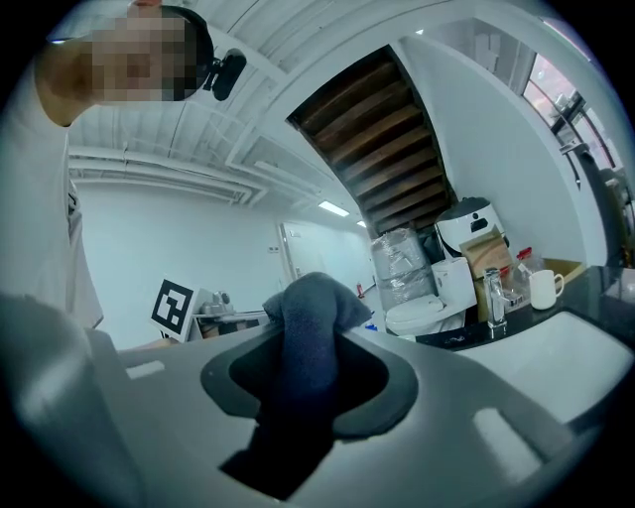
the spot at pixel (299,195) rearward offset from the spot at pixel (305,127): 1.40 m
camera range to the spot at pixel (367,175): 1.78 m
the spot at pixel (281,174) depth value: 1.92 m
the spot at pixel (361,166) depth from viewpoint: 1.64 m
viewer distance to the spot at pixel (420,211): 2.02 m
